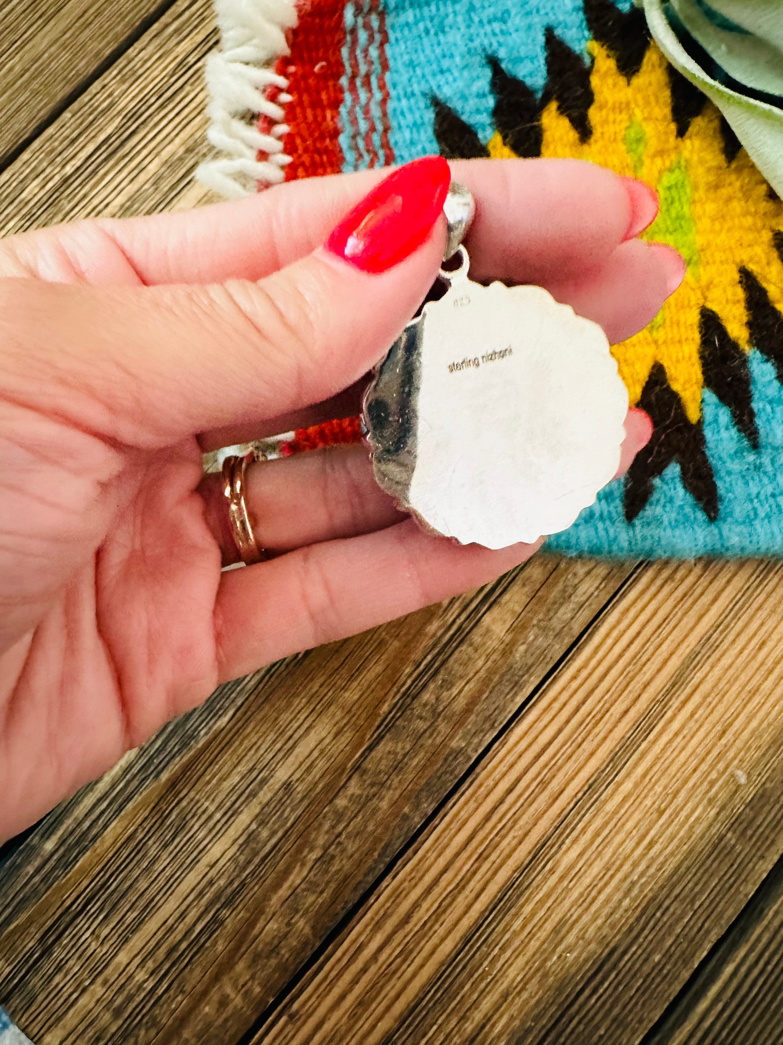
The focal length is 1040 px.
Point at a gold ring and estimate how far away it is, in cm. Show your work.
Pixel: (240, 509)
Endpoints: (232, 456), (249, 565)
Span in pixels = √((249 - 232)² + (565 - 456)²) = 110 px
Physical span ≈ 1.8 cm
Distance from the camera = focal length · physical span / span in pixels = 1040 · 1.8 / 110 = 17.0 cm
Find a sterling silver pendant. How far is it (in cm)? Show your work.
Pixel: (494, 410)
Endpoints: (466, 190), (506, 544)
Span in pixels = √((506 - 466)² + (544 - 190)²) = 356 px
Physical span ≈ 5.3 cm
Distance from the camera = focal length · physical span / span in pixels = 1040 · 5.3 / 356 = 15.5 cm
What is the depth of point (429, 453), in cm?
15.4
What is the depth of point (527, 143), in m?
0.188
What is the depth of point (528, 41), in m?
0.188
